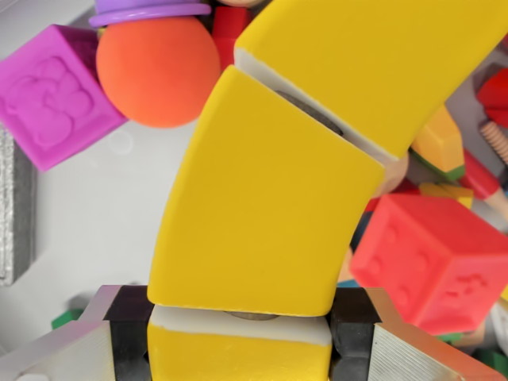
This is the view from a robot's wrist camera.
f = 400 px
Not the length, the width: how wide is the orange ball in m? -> About 0.058 meters across.
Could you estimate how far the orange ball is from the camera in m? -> Maybe 0.180 meters.
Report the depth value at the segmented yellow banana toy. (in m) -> I'd say 0.085 meters.
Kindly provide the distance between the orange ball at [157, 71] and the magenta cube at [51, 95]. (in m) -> That's roughly 0.065 meters.
